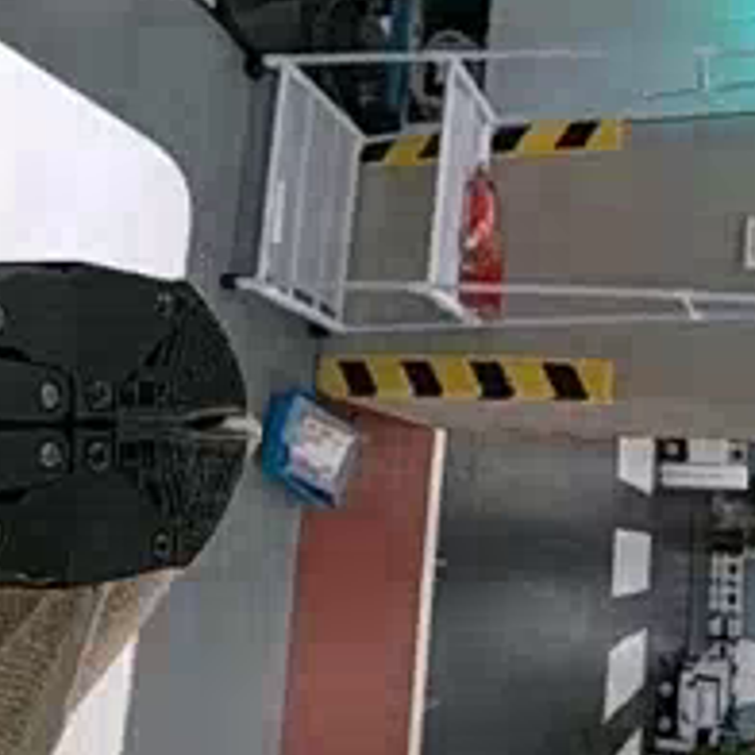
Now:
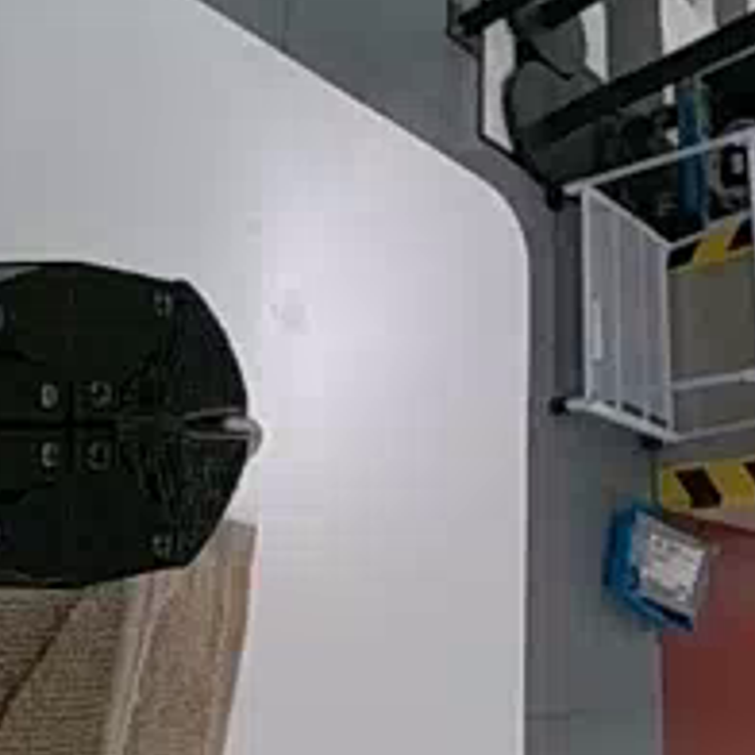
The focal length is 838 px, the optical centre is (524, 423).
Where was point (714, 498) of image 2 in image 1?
[370, 389]
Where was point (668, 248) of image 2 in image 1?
[363, 141]
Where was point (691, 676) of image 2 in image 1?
[328, 547]
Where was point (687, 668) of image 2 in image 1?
[325, 540]
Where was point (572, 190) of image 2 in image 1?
[272, 63]
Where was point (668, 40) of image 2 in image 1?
out of view
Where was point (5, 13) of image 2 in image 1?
out of view
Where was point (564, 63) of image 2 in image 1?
out of view
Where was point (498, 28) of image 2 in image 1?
out of view
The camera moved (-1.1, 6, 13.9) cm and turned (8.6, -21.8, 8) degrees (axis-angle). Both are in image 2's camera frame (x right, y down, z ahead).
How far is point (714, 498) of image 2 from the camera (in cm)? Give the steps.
Match in image 1: (370, 389)
Lens distortion: small
Corrected for the turn = (370, 389) rotated by (-8.6, 21.8, -8) degrees = (698, 516)
Shift in y = 516 - 498 = 18 px
Pixels from centre = 516 - 423 = 93 px
Depth = (focal length * move down - pixels from centre * move ahead) / shift = (838 * 6 - 93 * 13.9) / 18 = (5028 - 1292.7) / 18 = 3735.3 / 18 = 207.5 cm
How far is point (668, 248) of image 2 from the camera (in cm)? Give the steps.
Match in image 1: (363, 141)
Lens distortion: small
Corrected for the turn = (363, 141) rotated by (-8.6, 21.8, -8) degrees = (658, 279)
Shift in y = 279 - 248 = 31 px
Pixels from centre = 279 - 423 = -144 px
Depth = (focal length * move down - pixels from centre * move ahead) / shift = (838 * 6 - (-144) * 13.9) / 31 = (5028 - (-2001.6)) / 31 = 7029.6 / 31 = 226.8 cm
